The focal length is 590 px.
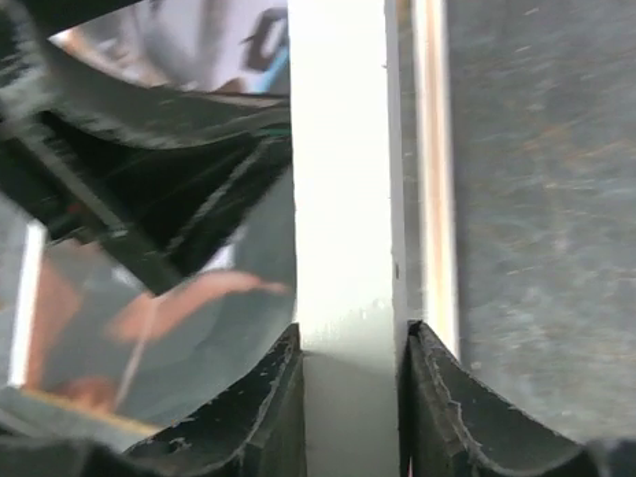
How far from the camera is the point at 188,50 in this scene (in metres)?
0.523

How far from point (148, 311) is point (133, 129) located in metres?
0.429

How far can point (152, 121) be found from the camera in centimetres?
13.8

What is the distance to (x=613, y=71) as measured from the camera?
0.403 meters

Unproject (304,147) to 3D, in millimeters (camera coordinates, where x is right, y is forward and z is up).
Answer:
(-2, 124, 19)

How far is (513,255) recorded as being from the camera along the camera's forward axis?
16.80 inches

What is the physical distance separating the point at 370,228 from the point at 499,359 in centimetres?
34.6

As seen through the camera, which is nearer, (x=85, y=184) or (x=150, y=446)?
(x=150, y=446)

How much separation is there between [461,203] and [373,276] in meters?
0.337

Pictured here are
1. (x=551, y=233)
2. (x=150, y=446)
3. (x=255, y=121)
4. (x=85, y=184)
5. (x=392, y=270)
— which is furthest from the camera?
(x=551, y=233)

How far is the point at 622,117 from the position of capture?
0.400 metres

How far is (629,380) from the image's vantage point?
396mm

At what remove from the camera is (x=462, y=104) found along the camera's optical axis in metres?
0.441

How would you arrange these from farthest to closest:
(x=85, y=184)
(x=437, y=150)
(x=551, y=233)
(x=437, y=150)
(x=551, y=233)
(x=85, y=184)

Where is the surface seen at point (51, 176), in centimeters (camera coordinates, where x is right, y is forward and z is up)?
(-6.9, 16.2, 1.6)

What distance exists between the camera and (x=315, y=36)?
125 mm

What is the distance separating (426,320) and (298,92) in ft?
1.136

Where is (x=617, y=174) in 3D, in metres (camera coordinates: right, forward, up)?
(0.210, 0.401, 0.045)

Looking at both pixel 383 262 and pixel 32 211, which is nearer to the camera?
pixel 383 262

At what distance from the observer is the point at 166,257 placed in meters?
0.177

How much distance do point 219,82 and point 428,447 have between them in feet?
1.517

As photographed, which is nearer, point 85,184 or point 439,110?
point 85,184

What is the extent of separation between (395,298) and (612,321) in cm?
34.3
